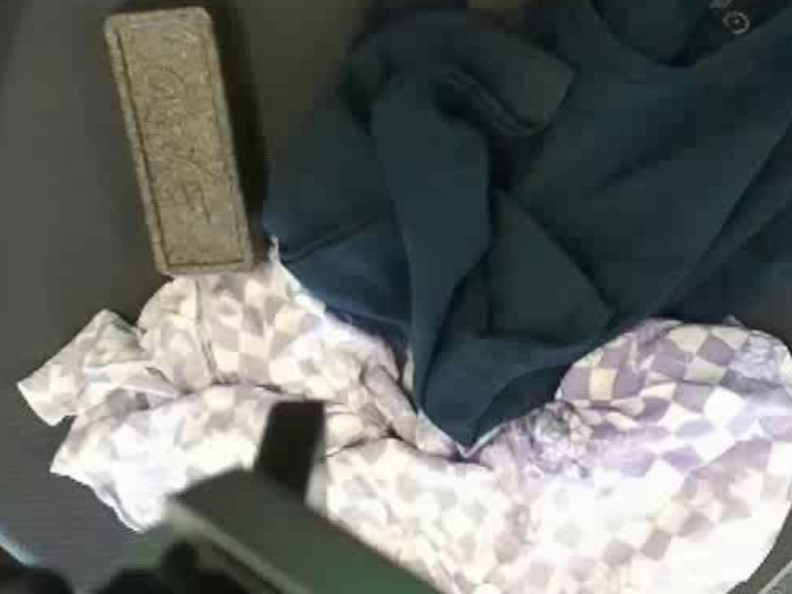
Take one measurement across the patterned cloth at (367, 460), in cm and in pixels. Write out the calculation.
True size ≈ 37.2 cm
Endpoints: (41, 416), (783, 518)
Size in pixels = √((783 − 41)² + (518 − 416)²) = 749 px
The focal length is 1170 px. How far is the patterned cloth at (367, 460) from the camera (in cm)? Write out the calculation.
Depth = focal length × true size / size in pixels = 1170 × 37.2 / 749 = 58.1 cm
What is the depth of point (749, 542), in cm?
53.6
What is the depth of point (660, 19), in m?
0.475
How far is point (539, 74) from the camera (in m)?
0.469
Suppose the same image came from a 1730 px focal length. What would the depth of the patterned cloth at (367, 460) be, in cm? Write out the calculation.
Depth = focal length × true size / size in pixels = 1730 × 37.2 / 749 = 85.9 cm
